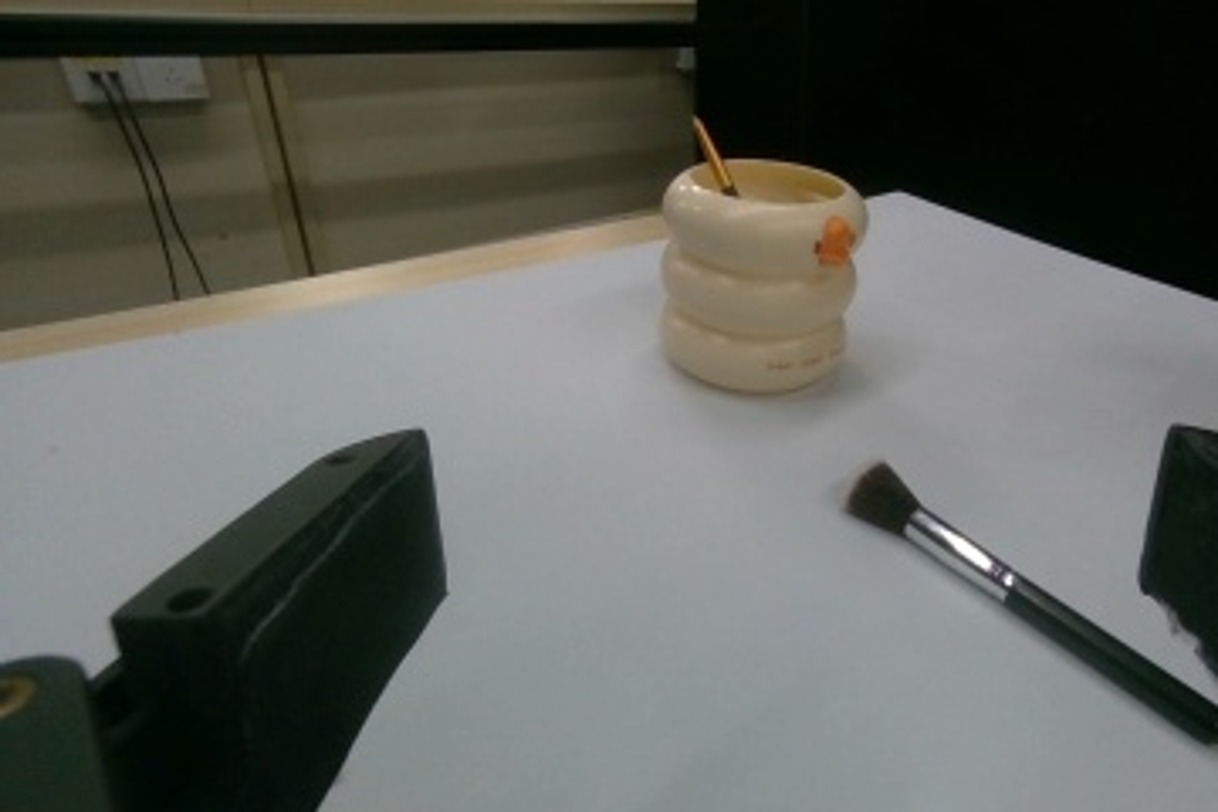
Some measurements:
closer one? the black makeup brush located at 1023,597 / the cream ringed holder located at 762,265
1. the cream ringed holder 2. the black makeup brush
2
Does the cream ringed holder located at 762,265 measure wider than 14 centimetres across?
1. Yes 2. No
2
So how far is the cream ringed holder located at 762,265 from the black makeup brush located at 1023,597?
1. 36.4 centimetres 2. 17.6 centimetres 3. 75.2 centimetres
2
